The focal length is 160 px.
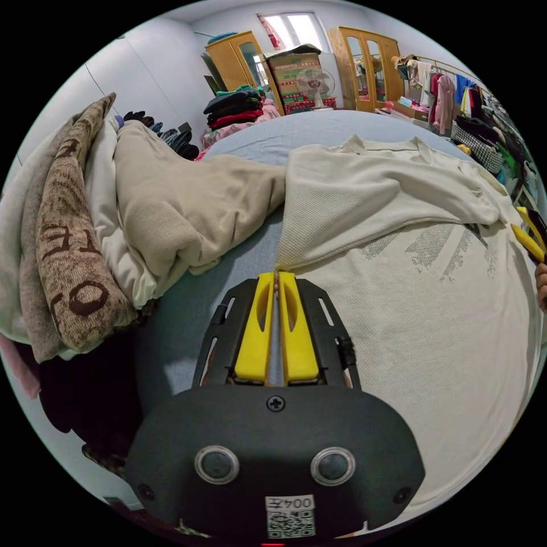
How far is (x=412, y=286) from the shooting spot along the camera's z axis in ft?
0.482

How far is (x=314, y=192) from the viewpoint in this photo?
0.189 m

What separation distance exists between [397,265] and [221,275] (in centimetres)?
23.8

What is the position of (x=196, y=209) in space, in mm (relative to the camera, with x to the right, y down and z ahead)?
(-113, -100, 205)

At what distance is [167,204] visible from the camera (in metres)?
0.130

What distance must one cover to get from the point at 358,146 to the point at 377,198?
20.2cm

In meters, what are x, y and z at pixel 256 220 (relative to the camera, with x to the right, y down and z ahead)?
(-0.028, -0.084, 0.225)

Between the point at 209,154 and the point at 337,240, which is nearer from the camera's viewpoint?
the point at 337,240

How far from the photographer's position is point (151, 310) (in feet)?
0.760

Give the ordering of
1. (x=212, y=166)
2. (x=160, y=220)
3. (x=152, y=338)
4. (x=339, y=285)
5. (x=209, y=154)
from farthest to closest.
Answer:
(x=209, y=154) > (x=212, y=166) > (x=152, y=338) > (x=339, y=285) > (x=160, y=220)

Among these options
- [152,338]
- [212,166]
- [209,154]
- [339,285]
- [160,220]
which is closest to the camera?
[160,220]

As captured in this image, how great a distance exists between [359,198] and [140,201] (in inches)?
10.21

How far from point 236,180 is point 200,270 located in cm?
18.7

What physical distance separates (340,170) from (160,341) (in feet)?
1.380

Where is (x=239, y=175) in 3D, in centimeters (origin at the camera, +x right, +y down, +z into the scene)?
(-7.1, -20.2, 27.5)

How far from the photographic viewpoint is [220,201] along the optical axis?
0.775ft

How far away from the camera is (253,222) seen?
0.223 metres

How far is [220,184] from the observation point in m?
0.273

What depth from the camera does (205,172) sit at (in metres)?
0.320

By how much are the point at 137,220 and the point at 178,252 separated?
55 millimetres

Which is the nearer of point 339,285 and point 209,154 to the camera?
point 339,285

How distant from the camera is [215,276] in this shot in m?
0.233

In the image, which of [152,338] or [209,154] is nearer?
[152,338]
